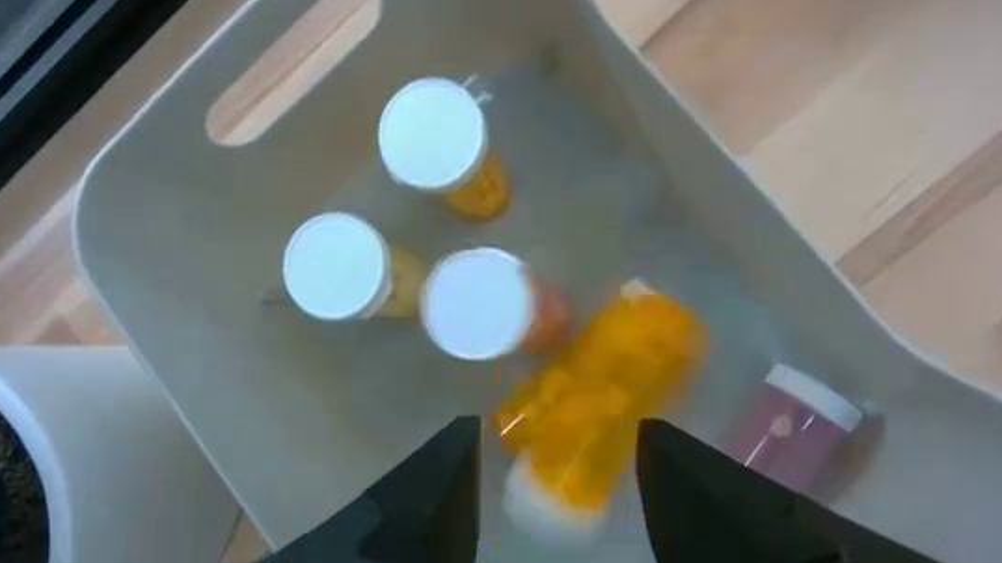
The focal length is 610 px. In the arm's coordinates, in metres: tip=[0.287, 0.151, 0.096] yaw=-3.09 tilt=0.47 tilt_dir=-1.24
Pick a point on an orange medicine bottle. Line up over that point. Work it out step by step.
Orange medicine bottle: at (604, 377)
Where the gripper would land: (575, 426)
Error right in the picture ≈ 0.009 m
Error up in the picture ≈ 0.015 m
Picture right, in the arm's axes = (cos(yaw), sin(yaw)) = (cos(-3.09), sin(-3.09)) = (-0.999, -0.052)
Picture up, in the arm's axes = (-sin(yaw), cos(yaw)) = (0.052, -0.999)
Move = error right · picture right + error up · picture up = 0.009 · (-0.999, -0.052) + 0.015 · (0.052, -0.999) = (-0.008, -0.015) m
New position = tip + move = (0.287, 0.151) + (-0.008, -0.015) = (0.279, 0.136) m
Distance to move = √((-0.008)² + (-0.015)²) = 0.017 m
Lined up already (within 0.02 m)? 0.017 < 0.02, so yes
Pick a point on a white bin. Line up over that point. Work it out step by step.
White bin: at (166, 219)
Where the gripper would land: (575, 426)
Error right in the picture ≈ -0.106 m
Error up in the picture ≈ 0.057 m
Picture right, in the arm's axes = (cos(yaw), sin(yaw)) = (cos(-3.09), sin(-3.09)) = (-0.999, -0.052)
Picture up, in the arm's axes = (-sin(yaw), cos(yaw)) = (0.052, -0.999)
Move = error right · picture right + error up · picture up = -0.106 · (-0.999, -0.052) + 0.057 · (0.052, -0.999) = (0.109, -0.051) m
New position = tip + move = (0.287, 0.151) + (0.109, -0.051) = (0.396, 0.100) m
Distance to move = √(0.109² + (-0.051)²) = 0.120 m
Lined up already (within 0.02 m)? 0.120 ≥ 0.02, so no
